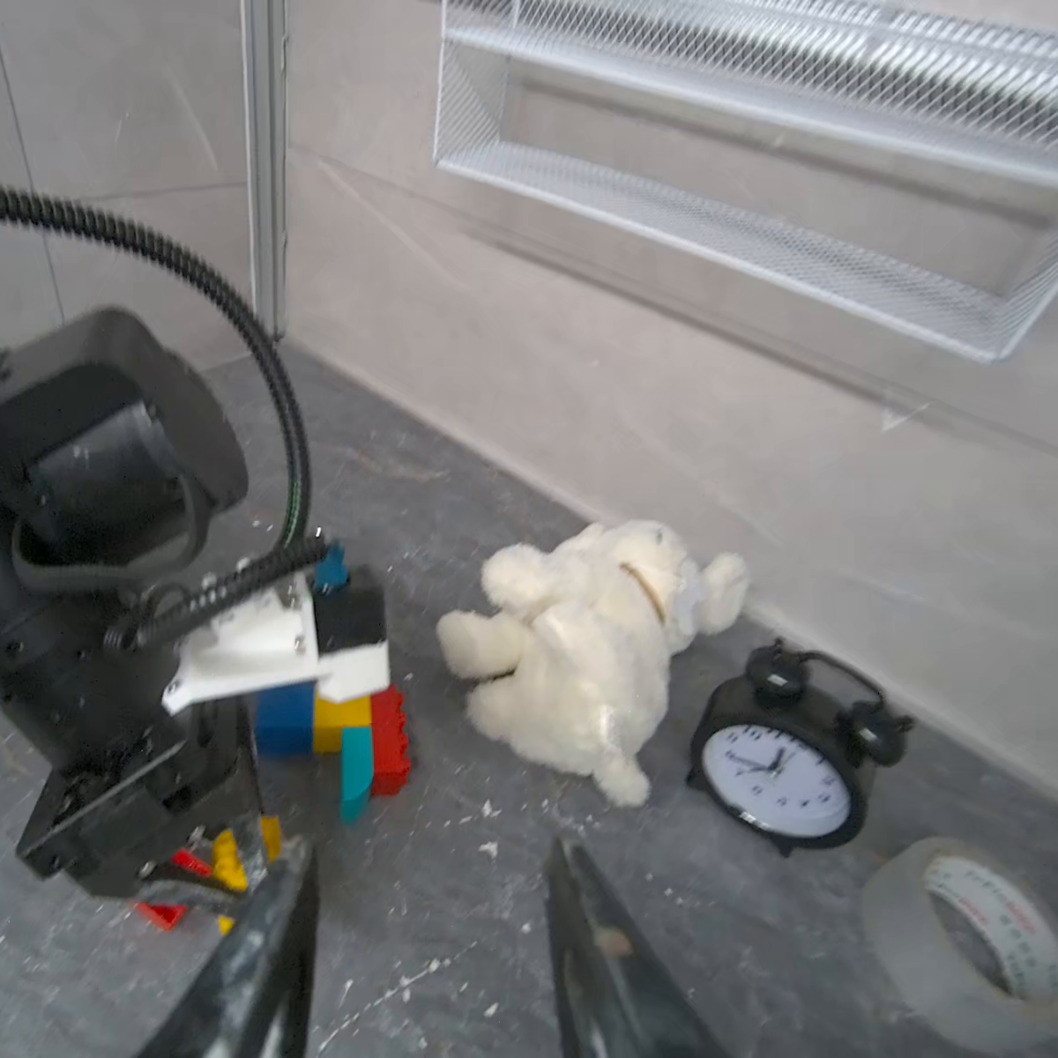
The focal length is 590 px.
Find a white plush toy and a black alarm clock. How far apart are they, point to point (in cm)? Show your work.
White plush toy: pixel (609, 604), depth ≈ 41.2 cm
Black alarm clock: pixel (786, 751), depth ≈ 37.1 cm
Gap in the image plane ≈ 12.8 cm
Depth gap = 41.2 - 37.1 = 4.1 cm
Distance = √(gap in the image plane² + depth gap²) = √(12.8² + 4.1²) = 13.4 cm
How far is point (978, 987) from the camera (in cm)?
32.5
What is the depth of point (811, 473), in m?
0.520
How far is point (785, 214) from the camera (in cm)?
44.9
